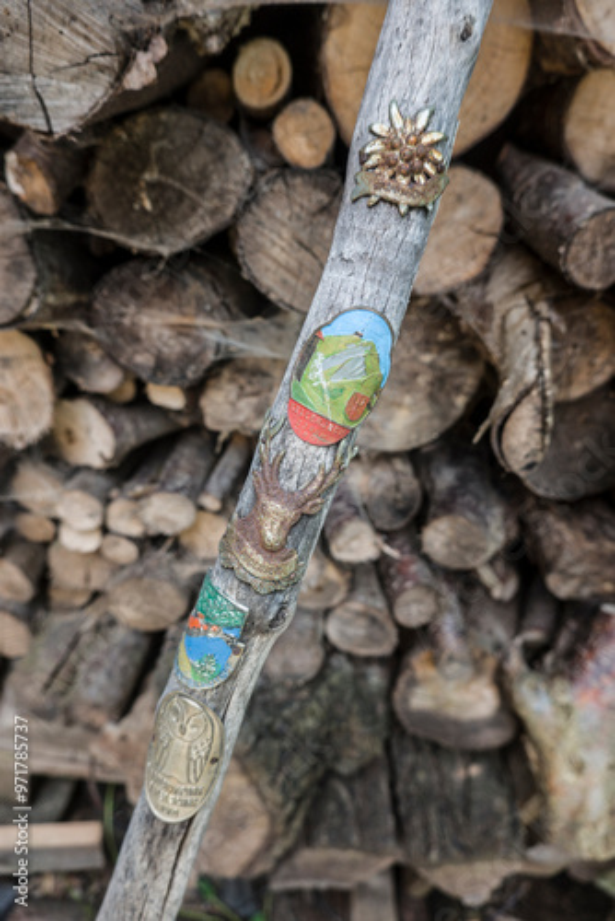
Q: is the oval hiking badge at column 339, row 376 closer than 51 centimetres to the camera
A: yes
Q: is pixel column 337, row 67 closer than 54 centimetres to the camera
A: yes
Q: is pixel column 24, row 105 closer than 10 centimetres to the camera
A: no
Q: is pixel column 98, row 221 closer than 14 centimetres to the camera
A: no
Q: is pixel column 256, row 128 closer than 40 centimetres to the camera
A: yes
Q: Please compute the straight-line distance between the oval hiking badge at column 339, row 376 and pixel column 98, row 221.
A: 133 millimetres
